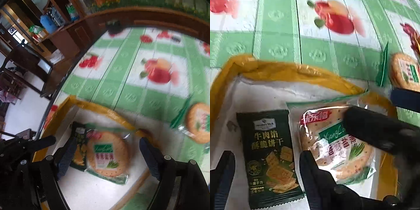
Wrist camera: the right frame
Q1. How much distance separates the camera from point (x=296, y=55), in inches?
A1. 8 inches

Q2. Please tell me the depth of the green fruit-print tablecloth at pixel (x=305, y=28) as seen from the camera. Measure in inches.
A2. 9 inches

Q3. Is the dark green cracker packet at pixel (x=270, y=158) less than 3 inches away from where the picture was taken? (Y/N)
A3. N

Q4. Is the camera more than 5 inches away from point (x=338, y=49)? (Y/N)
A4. Y

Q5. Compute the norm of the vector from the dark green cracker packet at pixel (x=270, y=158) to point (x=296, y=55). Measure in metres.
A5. 0.12 metres

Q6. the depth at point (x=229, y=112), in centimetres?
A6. 16 centimetres

